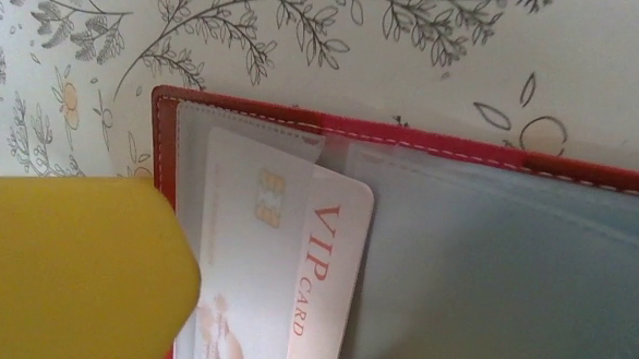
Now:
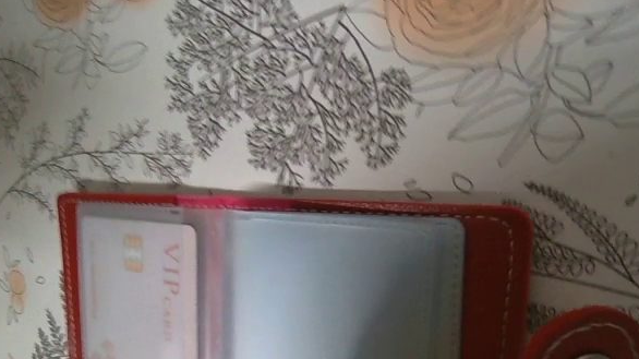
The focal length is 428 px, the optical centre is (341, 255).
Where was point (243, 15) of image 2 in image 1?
out of view
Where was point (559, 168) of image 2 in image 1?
out of view
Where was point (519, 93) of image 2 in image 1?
out of view
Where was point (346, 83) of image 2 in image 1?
out of view
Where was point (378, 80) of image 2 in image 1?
out of view
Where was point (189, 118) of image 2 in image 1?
out of view
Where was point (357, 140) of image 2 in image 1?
out of view
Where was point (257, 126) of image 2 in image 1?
out of view
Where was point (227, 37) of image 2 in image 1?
out of view
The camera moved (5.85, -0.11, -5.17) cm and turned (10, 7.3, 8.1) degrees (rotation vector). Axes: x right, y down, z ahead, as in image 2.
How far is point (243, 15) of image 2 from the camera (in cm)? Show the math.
Same point in image 1: out of view, so can't triangulate
Estimated depth ~ 11.7 cm
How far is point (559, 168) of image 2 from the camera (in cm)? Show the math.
Same point in image 1: out of view, so can't triangulate
Estimated depth ~ 8.5 cm
